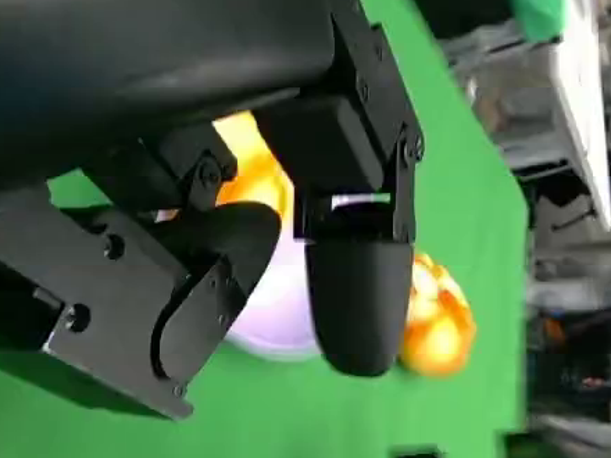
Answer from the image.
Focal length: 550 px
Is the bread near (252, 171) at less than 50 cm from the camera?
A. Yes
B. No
A
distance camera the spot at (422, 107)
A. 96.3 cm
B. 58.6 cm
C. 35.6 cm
B
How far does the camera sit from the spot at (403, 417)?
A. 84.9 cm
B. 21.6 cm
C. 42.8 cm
C
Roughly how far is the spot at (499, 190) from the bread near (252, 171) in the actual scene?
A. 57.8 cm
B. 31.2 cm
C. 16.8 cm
A
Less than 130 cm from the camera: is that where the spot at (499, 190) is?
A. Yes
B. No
A
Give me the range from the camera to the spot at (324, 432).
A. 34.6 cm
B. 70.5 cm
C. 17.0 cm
A
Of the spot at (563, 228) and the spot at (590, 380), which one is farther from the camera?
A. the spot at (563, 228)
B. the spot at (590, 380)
A
